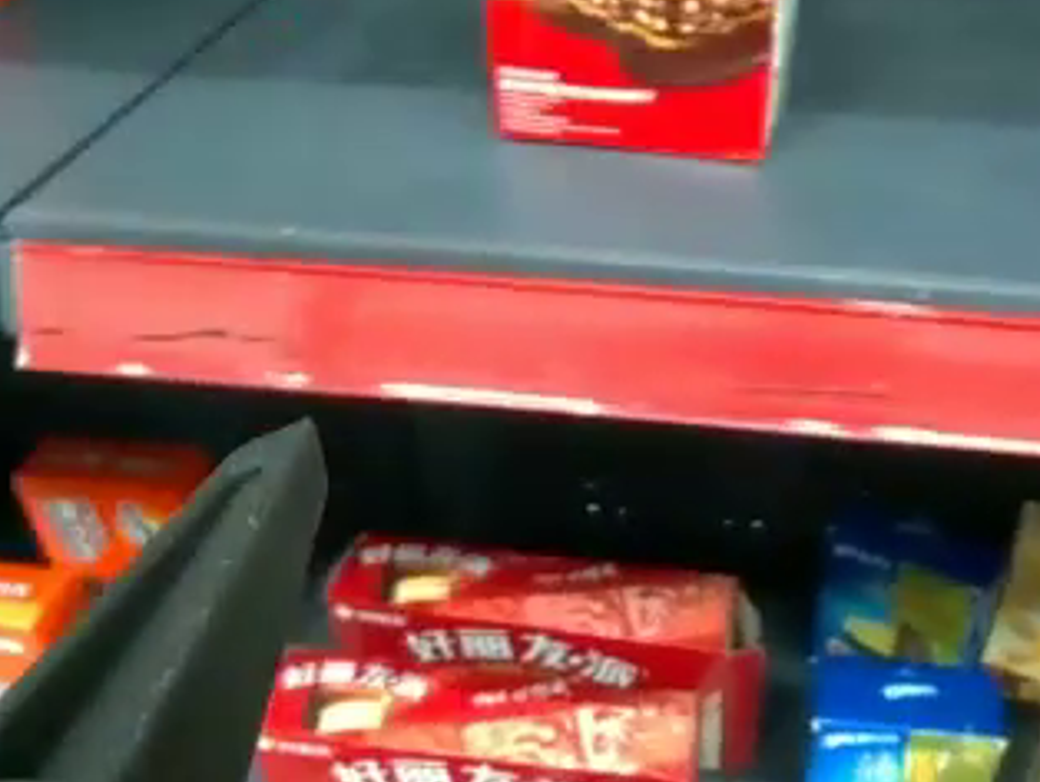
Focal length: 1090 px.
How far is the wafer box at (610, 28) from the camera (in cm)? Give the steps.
Physical size ≈ 10.2 cm
Endpoints: (488, 28), (786, 28)
Apparent size = 786 − 488 = 298 px
Distance from the camera = focal length × physical size / apparent size = 1090 × 10.2 / 298 = 37.3 cm
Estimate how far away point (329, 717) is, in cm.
59.5
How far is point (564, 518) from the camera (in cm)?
81.7
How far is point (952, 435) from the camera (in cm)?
32.7
